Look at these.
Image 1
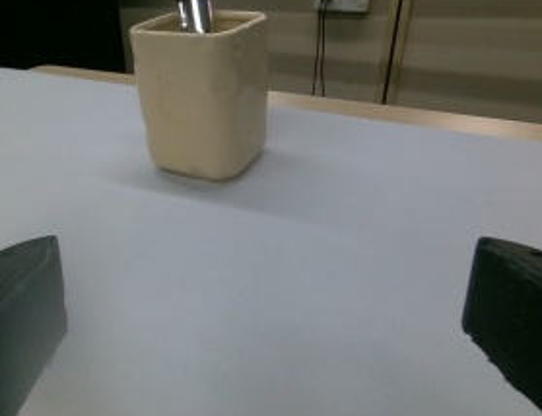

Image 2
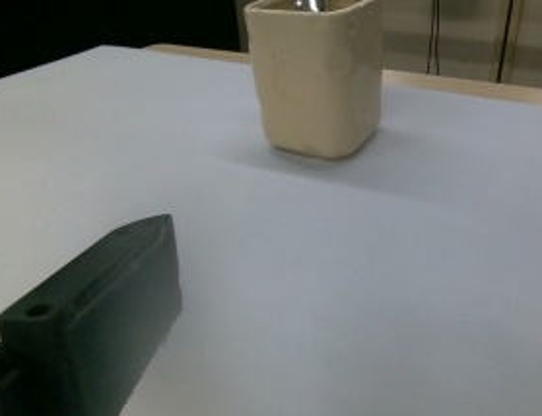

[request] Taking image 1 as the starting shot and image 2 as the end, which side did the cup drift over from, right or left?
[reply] left
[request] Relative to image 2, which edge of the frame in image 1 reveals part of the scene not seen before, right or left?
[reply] right
